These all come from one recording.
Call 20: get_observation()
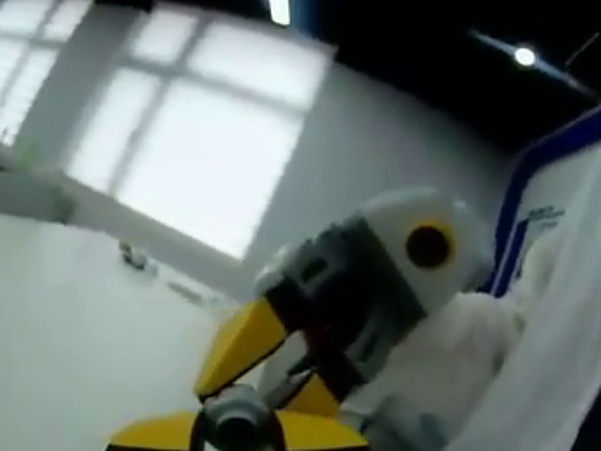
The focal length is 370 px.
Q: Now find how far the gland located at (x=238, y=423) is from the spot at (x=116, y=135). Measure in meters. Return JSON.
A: {"value_m": 2.8}
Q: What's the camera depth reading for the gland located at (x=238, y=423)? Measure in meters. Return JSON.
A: {"value_m": 0.1}
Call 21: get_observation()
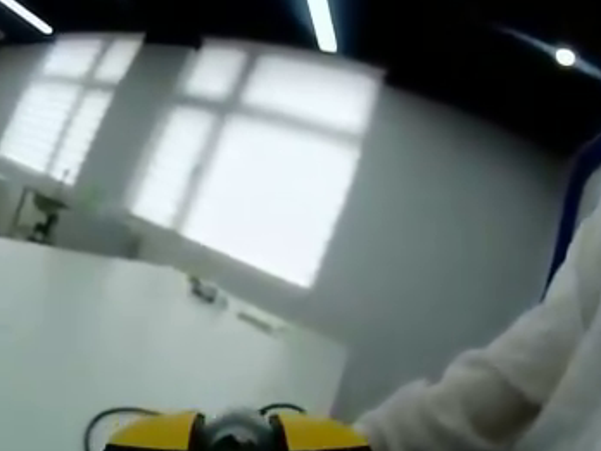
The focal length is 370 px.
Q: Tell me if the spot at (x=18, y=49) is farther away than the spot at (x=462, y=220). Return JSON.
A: {"value": true}
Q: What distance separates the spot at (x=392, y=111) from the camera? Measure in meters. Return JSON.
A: {"value_m": 2.6}
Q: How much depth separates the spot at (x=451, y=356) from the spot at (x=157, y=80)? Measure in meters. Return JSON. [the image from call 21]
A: {"value_m": 0.6}
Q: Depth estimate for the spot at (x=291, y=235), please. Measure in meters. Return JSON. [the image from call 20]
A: {"value_m": 2.5}
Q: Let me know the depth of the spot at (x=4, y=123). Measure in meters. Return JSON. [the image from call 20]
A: {"value_m": 2.4}
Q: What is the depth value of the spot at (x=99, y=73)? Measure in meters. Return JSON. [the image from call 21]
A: {"value_m": 3.0}
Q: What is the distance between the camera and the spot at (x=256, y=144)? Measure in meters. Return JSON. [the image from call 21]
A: {"value_m": 2.7}
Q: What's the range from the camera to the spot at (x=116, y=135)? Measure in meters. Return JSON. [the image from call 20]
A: {"value_m": 2.5}
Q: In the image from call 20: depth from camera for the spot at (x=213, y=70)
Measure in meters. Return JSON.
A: {"value_m": 2.5}
